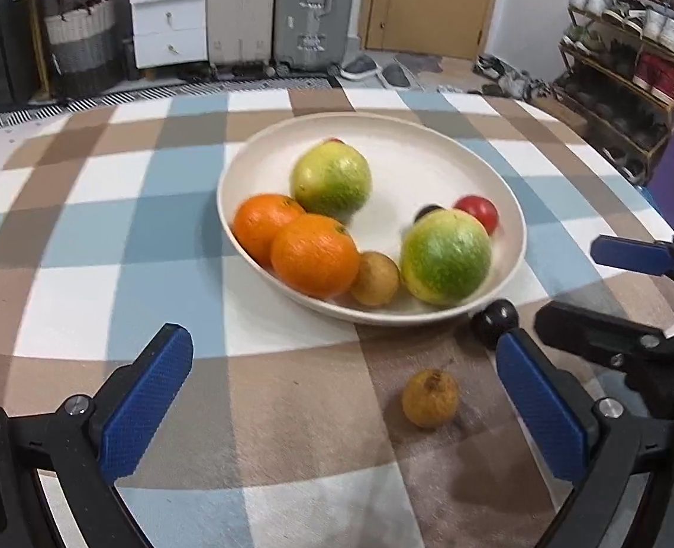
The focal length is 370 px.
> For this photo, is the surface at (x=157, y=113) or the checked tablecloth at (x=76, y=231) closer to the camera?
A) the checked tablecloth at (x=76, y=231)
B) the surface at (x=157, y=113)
A) the checked tablecloth at (x=76, y=231)
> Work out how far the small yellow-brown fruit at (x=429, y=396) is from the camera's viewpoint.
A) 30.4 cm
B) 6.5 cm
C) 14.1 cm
C) 14.1 cm
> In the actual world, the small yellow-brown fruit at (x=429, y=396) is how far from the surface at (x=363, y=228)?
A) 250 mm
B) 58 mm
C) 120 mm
C) 120 mm
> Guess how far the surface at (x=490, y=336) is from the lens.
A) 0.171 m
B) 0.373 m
A) 0.171 m
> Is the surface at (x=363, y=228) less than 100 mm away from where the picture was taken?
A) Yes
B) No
B) No
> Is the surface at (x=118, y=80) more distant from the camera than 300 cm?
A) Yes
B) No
B) No
